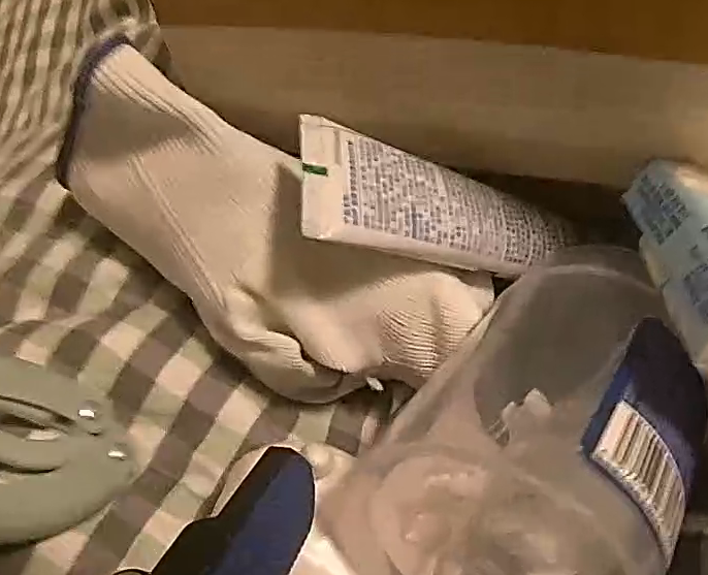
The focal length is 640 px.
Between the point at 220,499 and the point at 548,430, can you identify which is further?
the point at 220,499

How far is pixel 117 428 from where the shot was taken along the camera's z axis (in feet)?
0.484

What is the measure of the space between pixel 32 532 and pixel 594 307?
13.8cm

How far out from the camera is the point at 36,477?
0.134 metres

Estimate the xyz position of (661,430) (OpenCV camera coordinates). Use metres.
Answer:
(0.054, 0.026, 0.102)

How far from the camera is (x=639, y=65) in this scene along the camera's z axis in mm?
125

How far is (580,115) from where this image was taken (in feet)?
0.470

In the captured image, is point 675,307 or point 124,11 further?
point 124,11

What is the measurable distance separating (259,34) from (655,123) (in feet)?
0.349

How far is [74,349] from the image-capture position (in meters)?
0.159

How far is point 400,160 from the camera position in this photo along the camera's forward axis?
0.518 feet

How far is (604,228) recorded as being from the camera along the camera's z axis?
0.177m

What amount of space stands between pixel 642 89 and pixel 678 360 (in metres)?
0.063

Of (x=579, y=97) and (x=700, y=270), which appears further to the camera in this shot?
(x=579, y=97)

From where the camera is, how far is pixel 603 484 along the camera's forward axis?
9.3cm

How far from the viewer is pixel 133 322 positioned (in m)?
0.169

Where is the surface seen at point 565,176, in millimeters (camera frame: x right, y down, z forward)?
(56, -30, 162)

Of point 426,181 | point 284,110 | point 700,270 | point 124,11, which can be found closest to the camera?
point 700,270

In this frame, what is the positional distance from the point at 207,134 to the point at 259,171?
0.053ft

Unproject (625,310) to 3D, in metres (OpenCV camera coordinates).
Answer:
(0.057, 0.005, 0.126)

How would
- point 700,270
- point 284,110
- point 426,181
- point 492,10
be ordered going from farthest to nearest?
point 284,110
point 426,181
point 492,10
point 700,270

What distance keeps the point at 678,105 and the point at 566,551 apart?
0.336ft

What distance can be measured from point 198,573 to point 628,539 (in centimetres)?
6.6
